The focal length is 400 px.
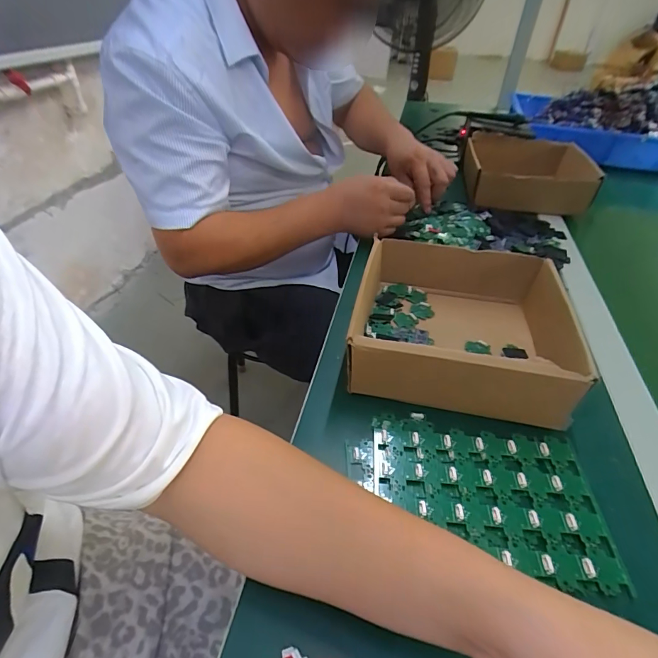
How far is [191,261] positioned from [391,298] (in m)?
0.321

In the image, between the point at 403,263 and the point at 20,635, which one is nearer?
the point at 20,635

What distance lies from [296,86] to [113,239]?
122.2 cm

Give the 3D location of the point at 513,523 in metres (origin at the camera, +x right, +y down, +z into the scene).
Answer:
(0.140, 0.147, 0.303)

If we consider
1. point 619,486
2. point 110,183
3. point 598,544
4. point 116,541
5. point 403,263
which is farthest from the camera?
point 110,183

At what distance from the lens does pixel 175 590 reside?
0.354 metres

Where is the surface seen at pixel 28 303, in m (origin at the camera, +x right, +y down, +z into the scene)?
(-0.151, -0.013, 0.200)

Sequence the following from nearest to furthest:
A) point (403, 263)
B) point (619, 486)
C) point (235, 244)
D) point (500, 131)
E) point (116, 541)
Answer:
1. point (619, 486)
2. point (116, 541)
3. point (403, 263)
4. point (235, 244)
5. point (500, 131)

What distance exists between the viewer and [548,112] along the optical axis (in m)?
0.947

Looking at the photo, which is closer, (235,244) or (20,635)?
(20,635)

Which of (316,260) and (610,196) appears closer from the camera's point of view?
(316,260)

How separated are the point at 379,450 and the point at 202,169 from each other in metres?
0.455

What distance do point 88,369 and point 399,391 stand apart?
0.261m

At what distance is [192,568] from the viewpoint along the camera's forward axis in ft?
1.197

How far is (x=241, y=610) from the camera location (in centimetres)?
25.7

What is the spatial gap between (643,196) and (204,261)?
1.043 metres

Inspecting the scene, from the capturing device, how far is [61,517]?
374 mm

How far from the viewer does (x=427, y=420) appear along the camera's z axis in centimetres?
37.7

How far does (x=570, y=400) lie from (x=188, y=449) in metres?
0.308

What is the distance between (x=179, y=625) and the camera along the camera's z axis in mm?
342

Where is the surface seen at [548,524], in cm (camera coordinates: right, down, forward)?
(16.6, 14.8, 30.3)

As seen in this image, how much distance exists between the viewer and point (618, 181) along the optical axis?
0.966 m

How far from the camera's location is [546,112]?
3.102ft
